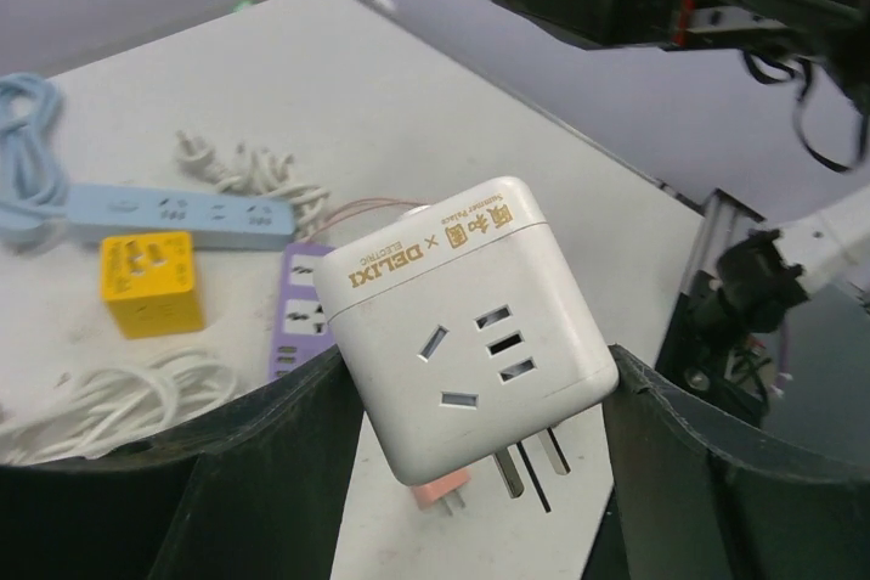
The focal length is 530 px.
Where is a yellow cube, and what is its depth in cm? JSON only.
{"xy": [150, 282], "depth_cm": 38.9}
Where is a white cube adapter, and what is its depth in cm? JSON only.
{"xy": [478, 358], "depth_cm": 11.6}
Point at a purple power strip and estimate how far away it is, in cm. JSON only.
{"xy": [303, 337], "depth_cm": 43.7}
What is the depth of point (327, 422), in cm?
11.3
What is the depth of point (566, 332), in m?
0.116
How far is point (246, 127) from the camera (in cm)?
59.1
